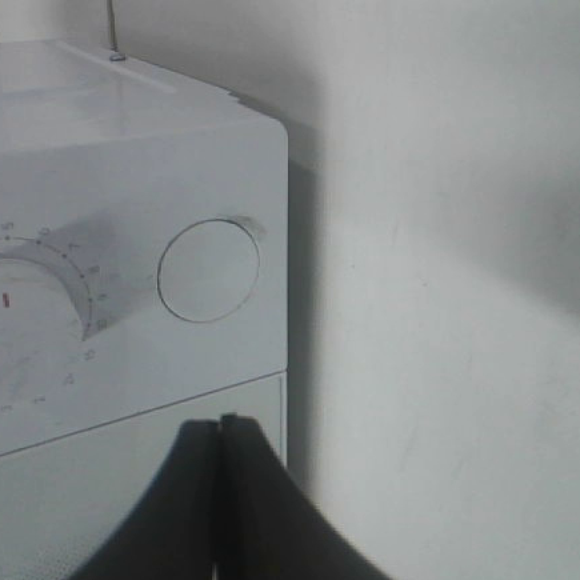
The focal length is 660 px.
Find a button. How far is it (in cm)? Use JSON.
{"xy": [208, 271], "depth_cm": 21.1}
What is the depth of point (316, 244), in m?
0.236
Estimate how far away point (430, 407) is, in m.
0.195
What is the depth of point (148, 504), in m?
0.086
